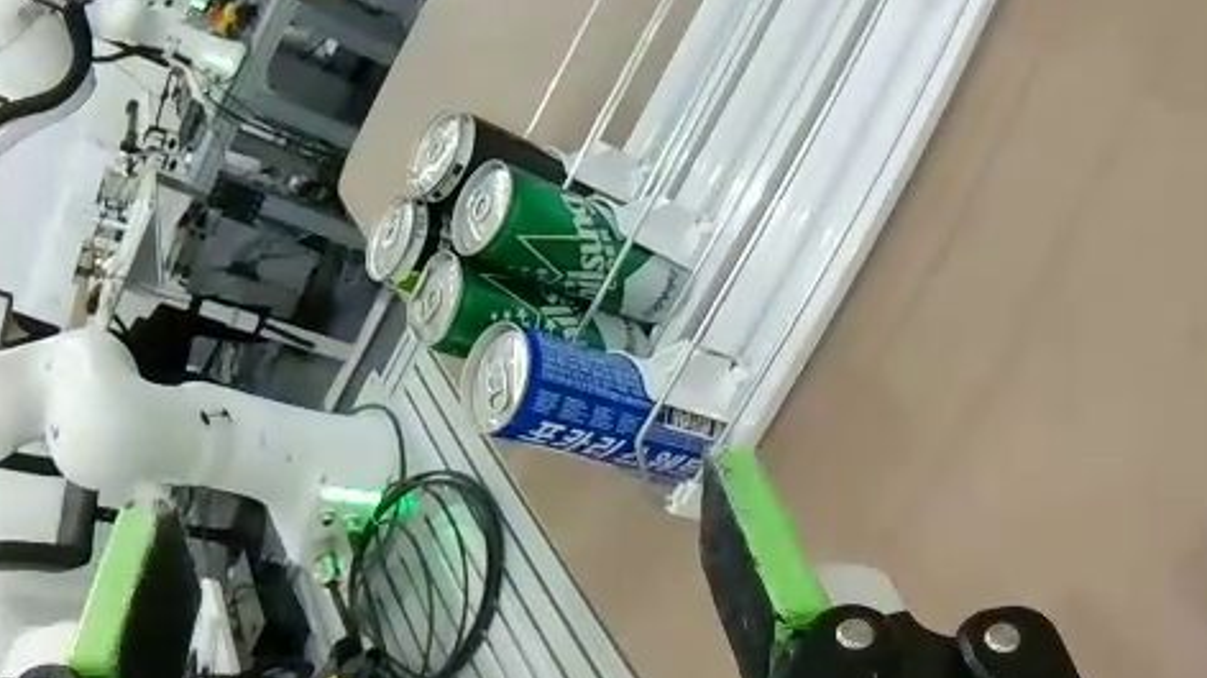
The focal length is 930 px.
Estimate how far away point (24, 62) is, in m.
0.828
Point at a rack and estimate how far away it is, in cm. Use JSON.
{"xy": [768, 157], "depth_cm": 50.4}
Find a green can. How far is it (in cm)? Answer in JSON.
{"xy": [535, 231], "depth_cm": 46.0}
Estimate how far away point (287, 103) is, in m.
2.660
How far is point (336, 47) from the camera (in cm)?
295.5
